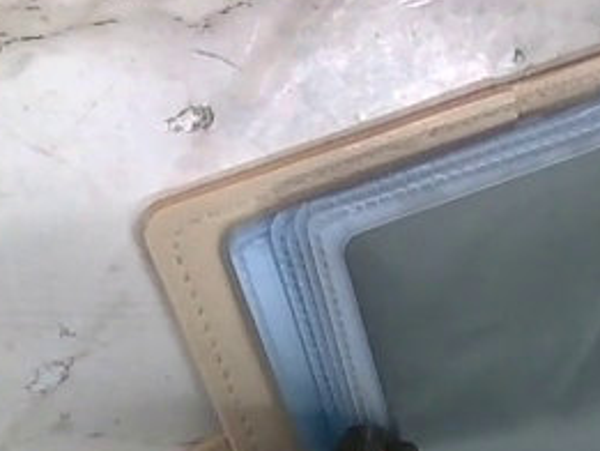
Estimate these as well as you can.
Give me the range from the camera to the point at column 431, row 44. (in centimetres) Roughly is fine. About 13 cm.
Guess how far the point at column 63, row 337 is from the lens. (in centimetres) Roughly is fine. About 14 cm.
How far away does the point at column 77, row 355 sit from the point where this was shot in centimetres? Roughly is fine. About 14 cm.
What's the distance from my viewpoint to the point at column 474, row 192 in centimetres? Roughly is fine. About 14 cm.
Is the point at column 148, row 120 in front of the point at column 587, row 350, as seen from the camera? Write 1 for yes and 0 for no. 1
